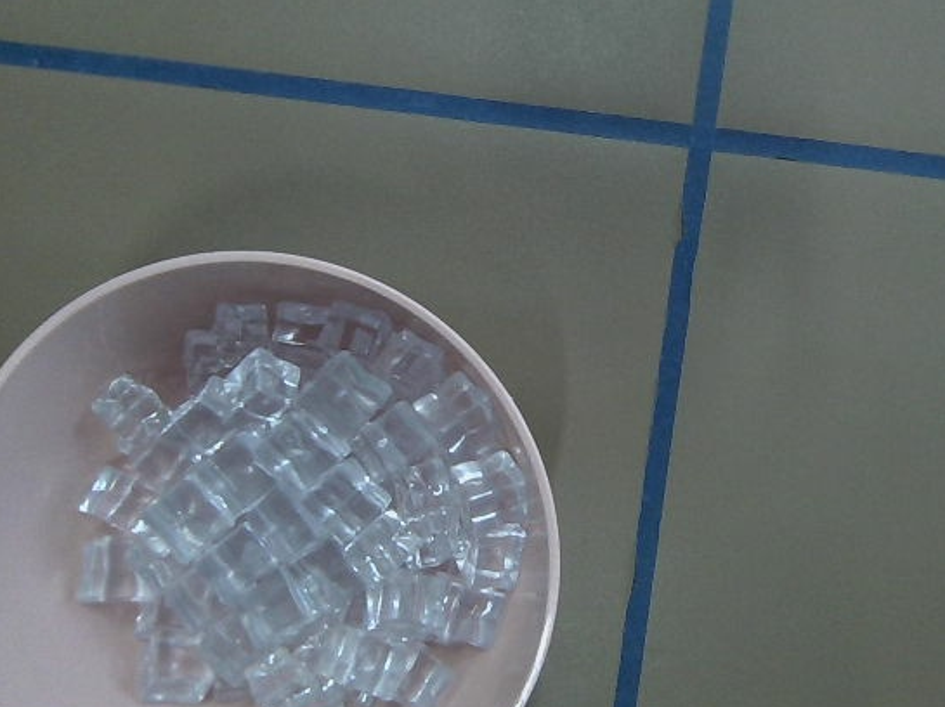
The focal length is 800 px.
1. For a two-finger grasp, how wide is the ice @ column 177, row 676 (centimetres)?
2.6
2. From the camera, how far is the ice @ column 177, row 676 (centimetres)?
31.5
